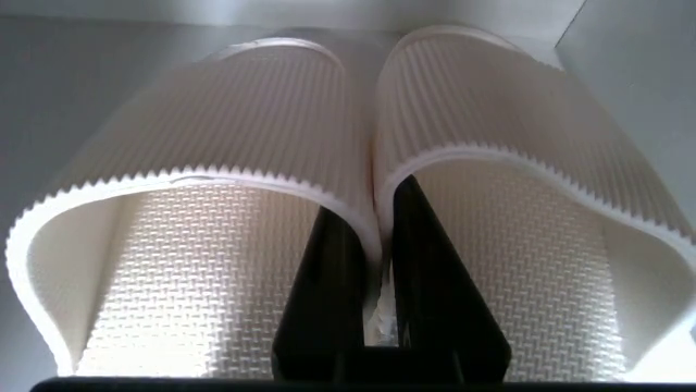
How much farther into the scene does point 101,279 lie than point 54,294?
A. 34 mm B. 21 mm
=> B. 21 mm
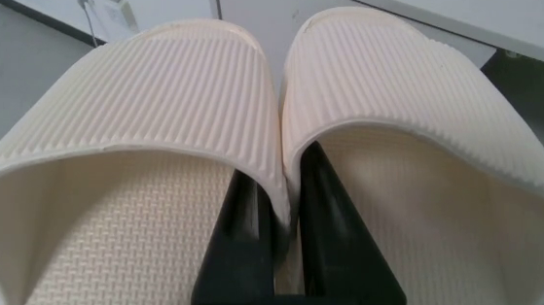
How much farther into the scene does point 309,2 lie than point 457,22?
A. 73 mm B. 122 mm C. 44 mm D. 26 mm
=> C. 44 mm
